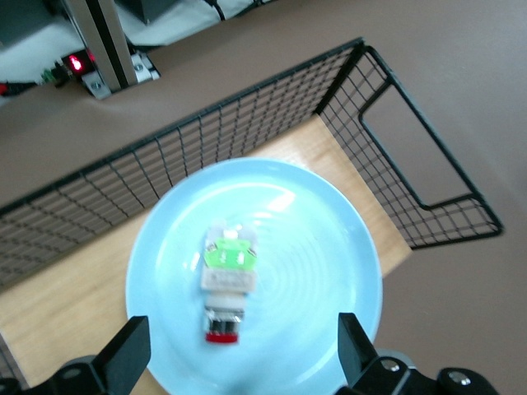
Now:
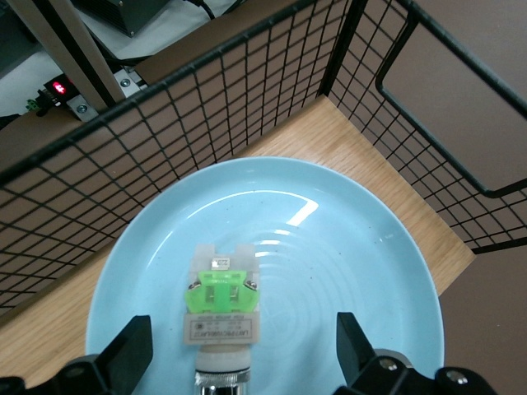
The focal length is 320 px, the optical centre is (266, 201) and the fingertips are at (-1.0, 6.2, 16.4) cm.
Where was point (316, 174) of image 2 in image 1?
[306, 177]
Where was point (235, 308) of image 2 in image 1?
[240, 267]
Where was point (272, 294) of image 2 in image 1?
[263, 261]
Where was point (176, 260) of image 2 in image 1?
[193, 230]
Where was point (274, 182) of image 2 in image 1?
[273, 179]
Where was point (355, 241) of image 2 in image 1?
[327, 230]
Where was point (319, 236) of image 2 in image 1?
[302, 224]
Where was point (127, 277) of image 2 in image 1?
[156, 239]
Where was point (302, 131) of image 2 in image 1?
[297, 141]
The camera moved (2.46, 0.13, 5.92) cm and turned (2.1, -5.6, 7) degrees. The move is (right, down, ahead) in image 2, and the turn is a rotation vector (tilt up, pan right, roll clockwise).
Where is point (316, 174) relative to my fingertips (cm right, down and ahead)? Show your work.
Same point in image 1: (306, 177)
Lens distortion: small
Corrected for the turn = (306, 177) rotated by (-2.1, 5.6, -7) degrees = (335, 182)
Shift in x = 335 - 316 = 19 px
Pixels from centre = 335 - 266 = 69 px
Depth = (focal length * move right - pixels from centre * move ahead) / shift = (320 * 2.46 - 69 * 5.92) / 19 = (787.2 - 408.48) / 19 = 378.72 / 19 = 19.9 cm
Right of the camera = (x - centre x) * depth / focal length = (316 - 266) * 19.9 / 320 = 3.1 cm
Down from the camera = (y - centre y) * depth / focal length = (174 - 201) * 19.9 / 320 = -1.7 cm
From the fingertips = (right, down, depth) - fingertips = (3.1, -1.7, 19.9) - (-1.0, 6.2, 16.4) = (4.1, -7.9, 3.5) cm
Between the fingers? no
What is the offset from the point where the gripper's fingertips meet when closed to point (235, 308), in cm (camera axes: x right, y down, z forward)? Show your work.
Same point in image 1: (240, 267)
Lens distortion: small
Corrected for the turn = (240, 267) rotated by (-2.1, 5.6, -7) degrees = (280, 280)
Shift in x = 280 - 235 = 45 px
Pixels from centre = 280 - 266 = 14 px
Depth = (focal length * move right - pixels from centre * move ahead) / shift = (320 * 2.46 - 14 * 5.92) / 45 = (787.2 - 82.88) / 45 = 704.32 / 45 = 15.7 cm
Right of the camera = (x - centre x) * depth / focal length = (235 - 266) * 15.7 / 320 = -1.5 cm
Down from the camera = (y - centre y) * depth / focal length = (308 - 201) * 15.7 / 320 = 5.2 cm
From the fingertips = (right, down, depth) - fingertips = (-1.5, 5.2, 15.7) - (-1.0, 6.2, 16.4) = (-0.5, -1.0, -0.7) cm
Between the fingers? maybe
